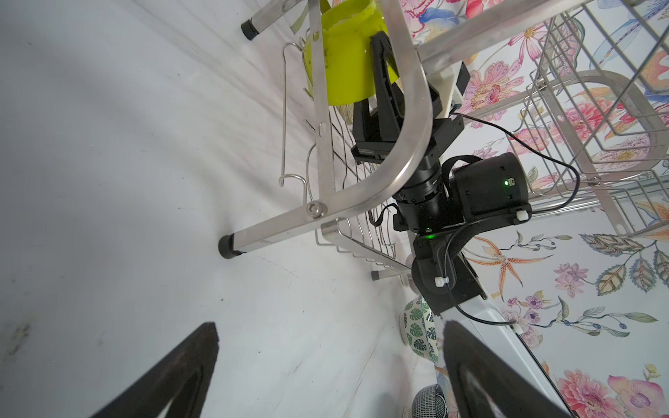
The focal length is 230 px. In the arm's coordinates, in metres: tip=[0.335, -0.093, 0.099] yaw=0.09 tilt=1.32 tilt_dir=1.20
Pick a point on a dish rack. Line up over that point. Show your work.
Dish rack: at (356, 189)
Where the gripper would land: (188, 350)
Gap right in the picture ~ 0.002 m
Gap up in the picture ~ 0.064 m
Picture right, in the arm's axes = (cos(yaw), sin(yaw)) = (cos(0.09), sin(0.09)) = (0.996, 0.090)
Picture up, in the arm's axes = (-sin(yaw), cos(yaw)) = (-0.090, 0.996)
Move = gap right * picture right + gap up * picture up = 0.002 * (0.996, 0.090) + 0.064 * (-0.090, 0.996) = (-0.004, 0.064) m
New position = tip + move = (0.335, -0.093) + (-0.004, 0.064) = (0.331, -0.029) m
Length of the move = sqrt((-0.004)**2 + 0.064**2) = 0.064 m
Lined up already (within 0.02 m)? 0.064 >= 0.02, so no
